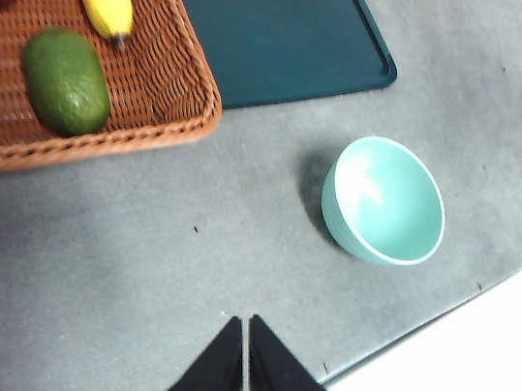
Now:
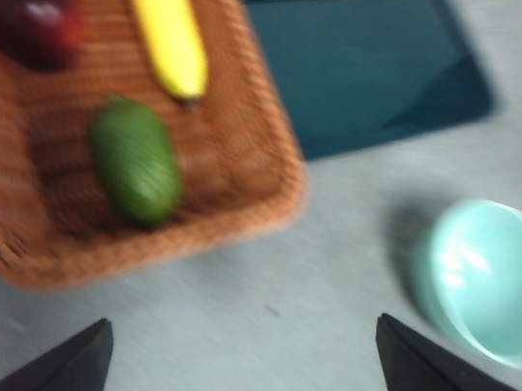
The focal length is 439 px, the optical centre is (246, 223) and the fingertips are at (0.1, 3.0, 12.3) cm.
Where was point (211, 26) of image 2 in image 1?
out of view
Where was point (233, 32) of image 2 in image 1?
out of view
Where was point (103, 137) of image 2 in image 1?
[37, 53]
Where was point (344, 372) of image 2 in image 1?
[258, 280]
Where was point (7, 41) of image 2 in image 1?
out of view
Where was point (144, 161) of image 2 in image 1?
[76, 75]
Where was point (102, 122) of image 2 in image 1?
[37, 42]
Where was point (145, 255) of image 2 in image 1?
[71, 149]
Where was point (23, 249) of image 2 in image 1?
out of view
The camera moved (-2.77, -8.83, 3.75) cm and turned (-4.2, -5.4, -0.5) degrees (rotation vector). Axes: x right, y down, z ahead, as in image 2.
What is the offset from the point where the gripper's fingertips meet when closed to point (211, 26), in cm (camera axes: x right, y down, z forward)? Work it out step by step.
Same point in image 1: out of view, so can't triangulate
Depth ≈ 32.6 cm
Right of the camera = (x - centre x) × depth / focal length = (211 - 246) × 32.6 / 439 = -2.6 cm
Down from the camera = (y - centre y) × depth / focal length = (26 - 223) × 32.6 / 439 = -14.6 cm
From the fingertips = (right, down, depth) - fingertips = (-2.6, -14.6, 32.6) - (0.1, 3.0, 12.3) = (-2.7, -17.6, 20.3) cm
Between the fingers? no
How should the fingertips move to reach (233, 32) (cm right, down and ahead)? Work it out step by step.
Same point in image 1: out of view, so can't triangulate
Depth ≈ 31.2 cm
Right of the camera = (x - centre x) × depth / focal length = (233 - 246) × 31.2 / 439 = -0.9 cm
Down from the camera = (y - centre y) × depth / focal length = (32 - 223) × 31.2 / 439 = -13.6 cm
From the fingertips = (right, down, depth) - fingertips = (-0.9, -13.6, 31.2) - (0.1, 3.0, 12.3) = (-1.0, -16.6, 18.9) cm
Between the fingers? no
